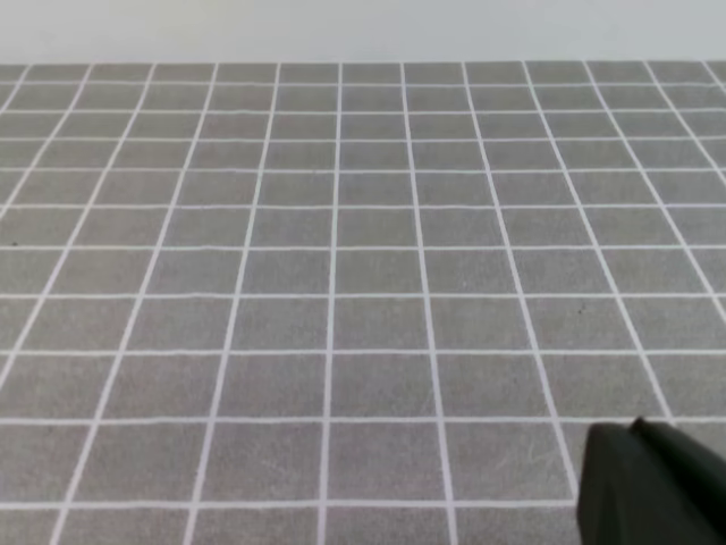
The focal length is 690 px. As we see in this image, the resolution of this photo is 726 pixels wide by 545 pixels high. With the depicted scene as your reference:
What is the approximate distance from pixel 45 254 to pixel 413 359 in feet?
0.79

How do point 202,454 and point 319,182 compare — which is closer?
point 202,454

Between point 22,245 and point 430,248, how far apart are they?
258 millimetres

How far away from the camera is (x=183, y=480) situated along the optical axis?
12.22 inches

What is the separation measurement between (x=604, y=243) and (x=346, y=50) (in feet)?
1.05

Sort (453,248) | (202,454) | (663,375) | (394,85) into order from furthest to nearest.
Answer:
(394,85)
(453,248)
(663,375)
(202,454)

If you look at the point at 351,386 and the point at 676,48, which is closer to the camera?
the point at 351,386

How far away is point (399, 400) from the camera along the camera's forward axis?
0.34 m

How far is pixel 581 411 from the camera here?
340 millimetres

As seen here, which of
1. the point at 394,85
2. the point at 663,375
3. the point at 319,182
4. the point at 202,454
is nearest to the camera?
the point at 202,454

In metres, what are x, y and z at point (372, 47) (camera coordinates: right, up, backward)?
(0.019, 0.226, -0.637)

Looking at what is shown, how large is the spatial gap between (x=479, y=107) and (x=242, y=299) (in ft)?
0.97

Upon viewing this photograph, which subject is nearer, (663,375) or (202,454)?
(202,454)

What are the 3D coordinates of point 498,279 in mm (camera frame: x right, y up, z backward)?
(88, 8, -415)

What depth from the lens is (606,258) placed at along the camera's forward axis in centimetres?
43.2

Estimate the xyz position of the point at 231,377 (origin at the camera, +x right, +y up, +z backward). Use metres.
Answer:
(-0.062, -0.044, -0.356)

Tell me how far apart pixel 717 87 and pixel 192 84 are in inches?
18.16

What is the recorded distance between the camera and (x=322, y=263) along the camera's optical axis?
1.401 feet

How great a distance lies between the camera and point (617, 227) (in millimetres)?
457

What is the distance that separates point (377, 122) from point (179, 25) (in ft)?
0.69

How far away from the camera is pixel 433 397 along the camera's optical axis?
34.6 cm

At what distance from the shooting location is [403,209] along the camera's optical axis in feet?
1.55

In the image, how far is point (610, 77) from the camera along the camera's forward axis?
0.62 metres
